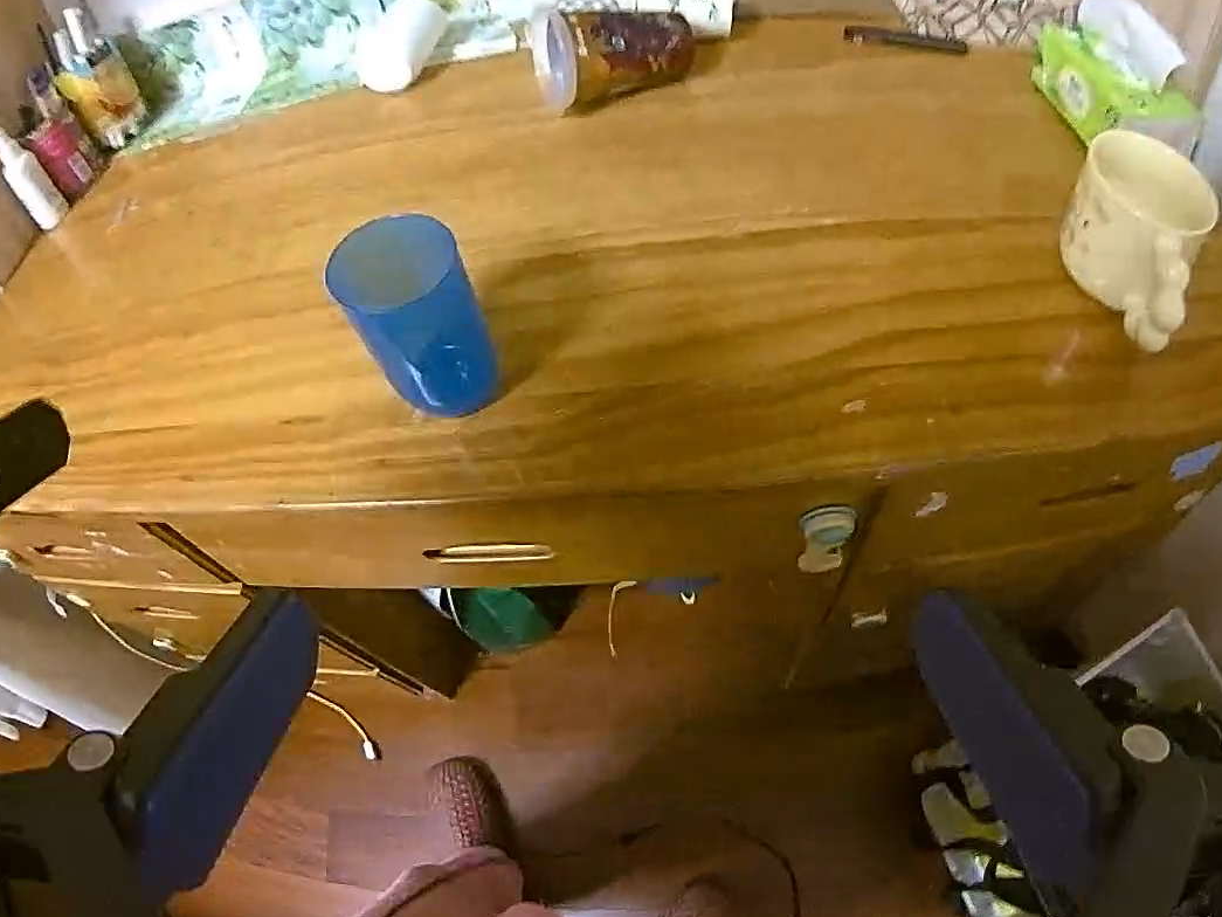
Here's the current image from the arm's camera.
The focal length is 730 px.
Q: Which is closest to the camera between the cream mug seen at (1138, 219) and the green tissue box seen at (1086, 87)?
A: cream mug
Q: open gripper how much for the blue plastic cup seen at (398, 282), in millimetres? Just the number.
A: 59
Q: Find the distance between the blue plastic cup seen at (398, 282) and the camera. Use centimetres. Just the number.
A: 32.1
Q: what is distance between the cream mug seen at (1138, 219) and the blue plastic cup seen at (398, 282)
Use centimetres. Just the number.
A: 39.3
